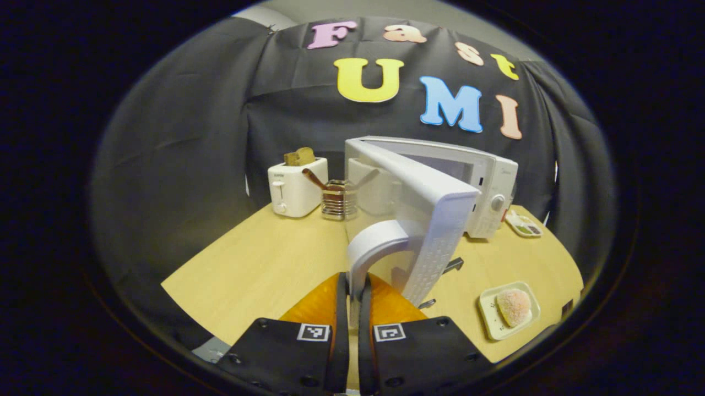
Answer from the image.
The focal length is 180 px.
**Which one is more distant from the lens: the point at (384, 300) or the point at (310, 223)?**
The point at (310, 223).

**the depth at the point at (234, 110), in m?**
0.629 metres.

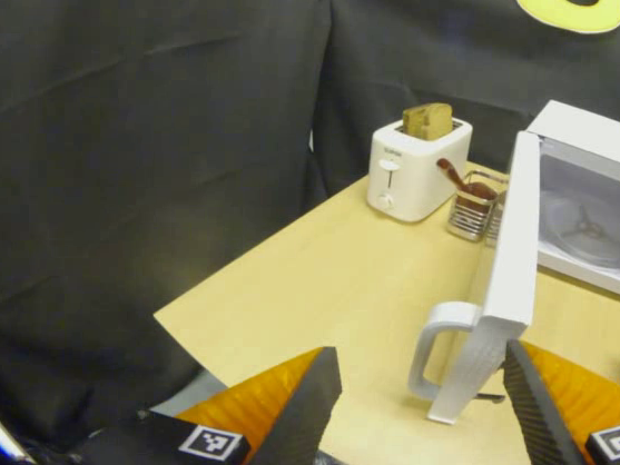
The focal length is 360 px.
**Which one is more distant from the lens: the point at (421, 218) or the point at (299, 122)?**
The point at (299, 122).

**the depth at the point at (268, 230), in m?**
1.144 metres.

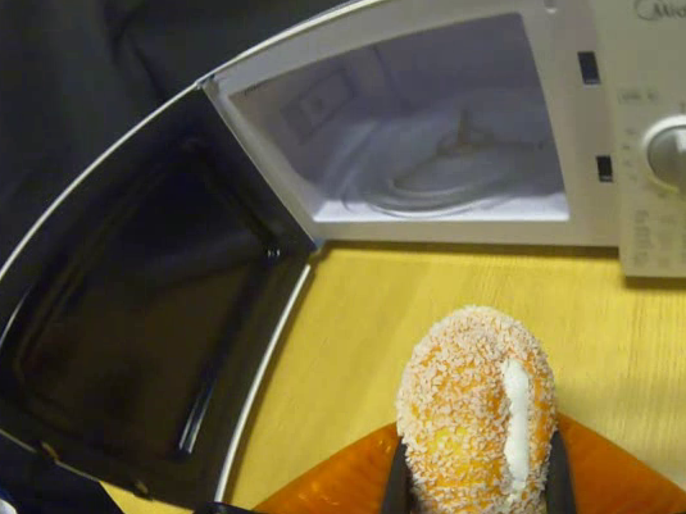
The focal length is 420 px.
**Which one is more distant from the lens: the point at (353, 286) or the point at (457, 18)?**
The point at (353, 286).

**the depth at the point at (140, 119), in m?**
0.826 metres.

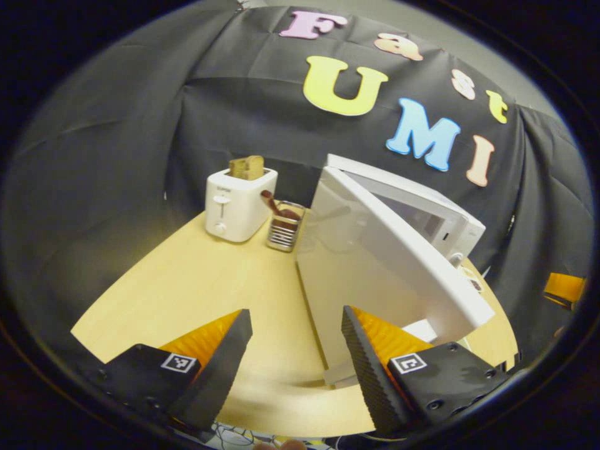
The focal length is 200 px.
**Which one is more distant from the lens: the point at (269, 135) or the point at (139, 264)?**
The point at (269, 135).

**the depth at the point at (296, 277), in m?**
0.450 metres.

